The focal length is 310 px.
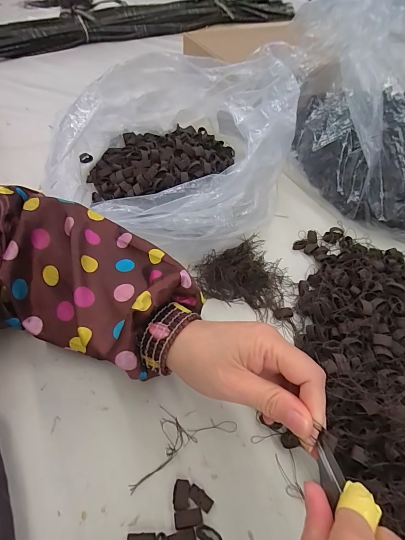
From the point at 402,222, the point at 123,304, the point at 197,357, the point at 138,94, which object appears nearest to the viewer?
the point at 197,357

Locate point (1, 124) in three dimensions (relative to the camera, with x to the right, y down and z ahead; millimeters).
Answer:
(-355, -258, 543)

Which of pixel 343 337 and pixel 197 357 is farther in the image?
pixel 343 337

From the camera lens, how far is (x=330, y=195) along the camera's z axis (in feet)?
1.462

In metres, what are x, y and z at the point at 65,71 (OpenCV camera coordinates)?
(-0.311, -0.452, 0.699)

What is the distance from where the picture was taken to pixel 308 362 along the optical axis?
195mm

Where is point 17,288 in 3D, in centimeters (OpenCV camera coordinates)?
(-15.8, 1.6, 26.4)

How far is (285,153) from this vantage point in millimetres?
357

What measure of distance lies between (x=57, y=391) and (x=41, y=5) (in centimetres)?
124.0

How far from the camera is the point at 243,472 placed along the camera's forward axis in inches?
10.15

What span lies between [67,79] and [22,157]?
0.957 ft

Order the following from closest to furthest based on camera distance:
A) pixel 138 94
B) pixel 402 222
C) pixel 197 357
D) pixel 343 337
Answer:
pixel 197 357, pixel 343 337, pixel 402 222, pixel 138 94

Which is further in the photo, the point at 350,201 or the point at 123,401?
the point at 350,201

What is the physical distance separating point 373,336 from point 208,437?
0.182m

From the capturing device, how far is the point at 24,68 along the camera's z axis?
2.287 feet

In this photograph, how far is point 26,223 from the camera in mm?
272

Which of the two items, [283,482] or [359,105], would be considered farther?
[359,105]

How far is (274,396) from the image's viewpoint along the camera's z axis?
19.5 cm

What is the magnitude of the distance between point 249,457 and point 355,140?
422 millimetres

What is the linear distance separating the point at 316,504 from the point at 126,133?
0.466 metres

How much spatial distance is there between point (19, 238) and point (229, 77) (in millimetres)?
396

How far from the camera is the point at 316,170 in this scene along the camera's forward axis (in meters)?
0.469

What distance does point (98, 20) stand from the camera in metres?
0.804
